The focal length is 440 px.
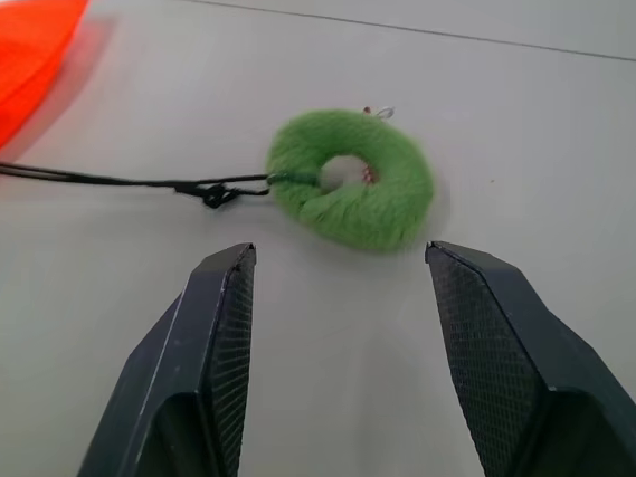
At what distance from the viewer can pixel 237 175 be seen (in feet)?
0.649

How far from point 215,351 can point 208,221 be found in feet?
0.401

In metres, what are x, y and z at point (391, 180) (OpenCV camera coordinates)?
(0.028, -0.022, 0.169)

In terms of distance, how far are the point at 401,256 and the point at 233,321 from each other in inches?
3.98

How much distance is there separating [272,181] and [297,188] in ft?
0.036

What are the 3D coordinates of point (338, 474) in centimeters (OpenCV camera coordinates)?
(0.4, 5.1, 9.5)

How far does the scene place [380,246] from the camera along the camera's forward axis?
0.540 ft

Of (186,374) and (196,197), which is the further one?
(196,197)

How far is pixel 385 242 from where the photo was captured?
0.536 ft

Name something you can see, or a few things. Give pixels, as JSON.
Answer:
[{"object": "green ring", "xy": [353, 179]}]

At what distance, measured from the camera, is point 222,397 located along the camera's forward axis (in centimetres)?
6.4

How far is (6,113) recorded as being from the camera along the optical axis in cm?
23.1

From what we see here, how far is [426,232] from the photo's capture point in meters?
0.172

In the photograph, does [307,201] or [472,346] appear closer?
[472,346]

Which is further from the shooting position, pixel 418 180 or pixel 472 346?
pixel 418 180

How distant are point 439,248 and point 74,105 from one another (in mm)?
241

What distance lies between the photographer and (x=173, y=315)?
6.8 cm

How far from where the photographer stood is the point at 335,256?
6.48 inches
